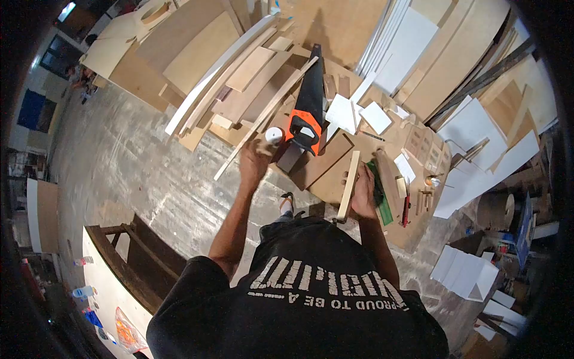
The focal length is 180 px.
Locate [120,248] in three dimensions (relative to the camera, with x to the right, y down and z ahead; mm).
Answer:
(-1943, 871, 1383)

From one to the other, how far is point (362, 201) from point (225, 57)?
72.9cm

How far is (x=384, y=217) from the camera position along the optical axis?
0.619 meters

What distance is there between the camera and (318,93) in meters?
0.629

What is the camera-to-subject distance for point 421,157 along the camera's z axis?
0.620 meters

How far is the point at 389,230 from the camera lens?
619mm

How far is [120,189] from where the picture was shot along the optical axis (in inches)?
63.89

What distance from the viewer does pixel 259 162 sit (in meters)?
0.497

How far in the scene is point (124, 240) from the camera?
1423 mm

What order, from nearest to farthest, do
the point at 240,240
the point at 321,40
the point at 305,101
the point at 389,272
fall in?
the point at 389,272
the point at 240,240
the point at 305,101
the point at 321,40

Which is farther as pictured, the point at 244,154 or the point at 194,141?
the point at 194,141

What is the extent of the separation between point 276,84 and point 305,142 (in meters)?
0.263

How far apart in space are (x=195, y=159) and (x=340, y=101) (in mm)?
1397

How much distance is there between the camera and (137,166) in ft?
5.282

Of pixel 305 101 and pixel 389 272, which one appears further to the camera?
pixel 305 101

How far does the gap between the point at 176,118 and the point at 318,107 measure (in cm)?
54.6

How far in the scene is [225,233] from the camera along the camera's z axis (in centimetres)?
40.4

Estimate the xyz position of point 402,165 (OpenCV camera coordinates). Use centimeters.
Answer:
(47.4, -3.8, 62.9)

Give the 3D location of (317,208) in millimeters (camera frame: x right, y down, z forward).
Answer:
(254, 266, 1406)

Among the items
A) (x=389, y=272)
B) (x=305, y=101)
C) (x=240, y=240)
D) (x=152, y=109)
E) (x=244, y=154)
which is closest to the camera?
(x=389, y=272)

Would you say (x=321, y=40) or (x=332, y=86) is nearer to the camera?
(x=332, y=86)

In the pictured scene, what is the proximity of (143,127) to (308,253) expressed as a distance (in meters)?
2.233

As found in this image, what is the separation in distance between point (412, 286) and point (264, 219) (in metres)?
1.652
